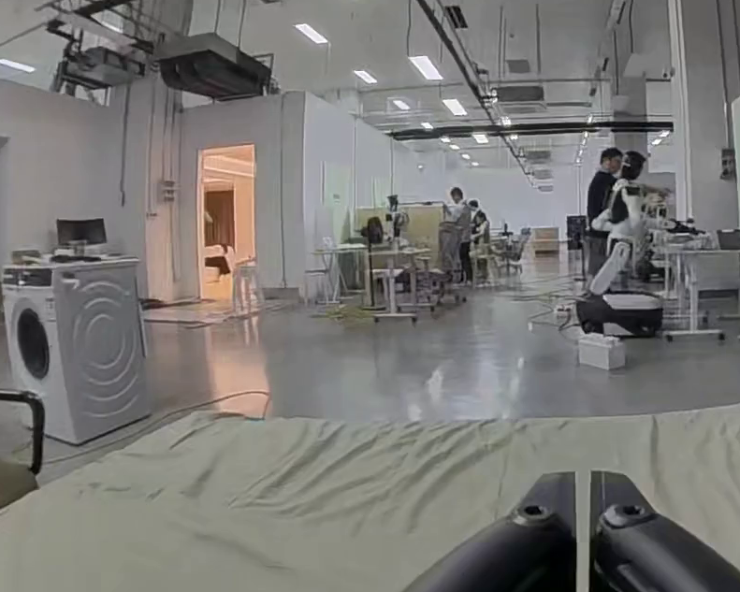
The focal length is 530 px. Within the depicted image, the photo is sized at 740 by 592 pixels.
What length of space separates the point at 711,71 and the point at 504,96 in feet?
10.463

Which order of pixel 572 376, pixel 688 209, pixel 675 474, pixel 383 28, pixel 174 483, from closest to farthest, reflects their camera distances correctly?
pixel 675 474
pixel 174 483
pixel 572 376
pixel 688 209
pixel 383 28

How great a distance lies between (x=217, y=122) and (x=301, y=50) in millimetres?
1676

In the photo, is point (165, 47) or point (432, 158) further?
point (432, 158)

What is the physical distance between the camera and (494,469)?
944mm

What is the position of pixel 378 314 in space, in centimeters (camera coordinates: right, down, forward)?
(8.7, 20.2, 588.4)

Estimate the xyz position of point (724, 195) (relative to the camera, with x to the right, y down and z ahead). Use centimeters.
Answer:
(385.8, -110.2, 487.4)

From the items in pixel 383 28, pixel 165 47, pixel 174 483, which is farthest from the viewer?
pixel 383 28

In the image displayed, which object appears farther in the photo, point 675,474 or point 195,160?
point 195,160

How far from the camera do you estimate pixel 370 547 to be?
0.738m

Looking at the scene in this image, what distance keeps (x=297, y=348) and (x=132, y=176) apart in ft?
14.171

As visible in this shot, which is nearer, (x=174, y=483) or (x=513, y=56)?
(x=174, y=483)

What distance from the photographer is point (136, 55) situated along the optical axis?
7.067 m

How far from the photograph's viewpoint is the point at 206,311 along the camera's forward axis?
6828 millimetres

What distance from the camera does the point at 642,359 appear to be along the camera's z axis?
3.250 meters

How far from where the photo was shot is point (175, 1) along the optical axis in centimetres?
694.1

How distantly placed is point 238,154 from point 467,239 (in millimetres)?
3667

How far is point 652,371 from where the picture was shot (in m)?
2.929

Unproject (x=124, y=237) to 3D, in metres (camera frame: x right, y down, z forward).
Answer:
(-3.595, -0.730, 7.394)

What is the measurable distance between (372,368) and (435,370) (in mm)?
506

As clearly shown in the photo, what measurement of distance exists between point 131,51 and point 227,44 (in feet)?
5.563

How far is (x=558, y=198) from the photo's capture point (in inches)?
284.83

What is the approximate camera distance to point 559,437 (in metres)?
1.053
